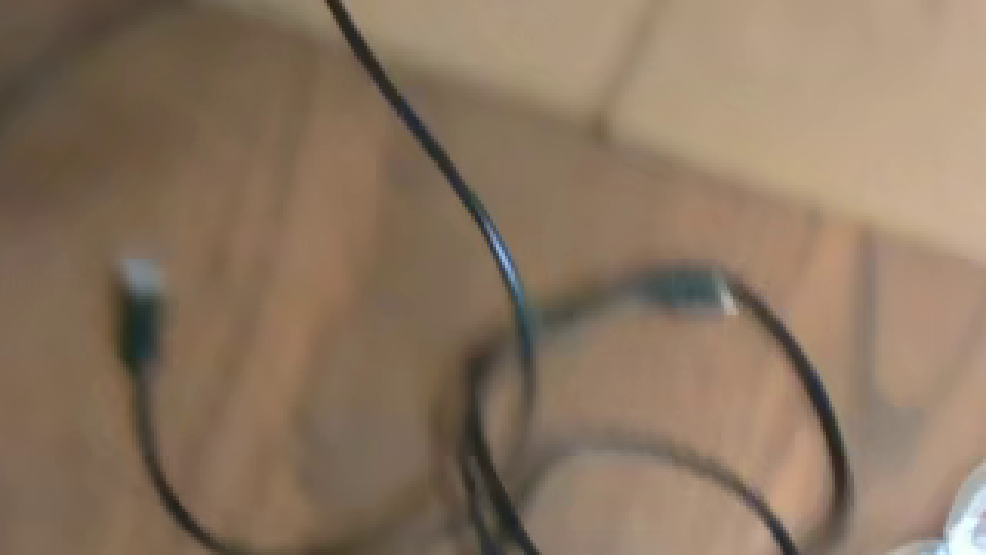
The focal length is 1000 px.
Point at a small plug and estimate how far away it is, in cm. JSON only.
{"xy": [146, 294], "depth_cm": 37.9}
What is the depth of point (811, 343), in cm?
41.5
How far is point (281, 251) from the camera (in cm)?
39.0
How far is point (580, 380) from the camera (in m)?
0.398
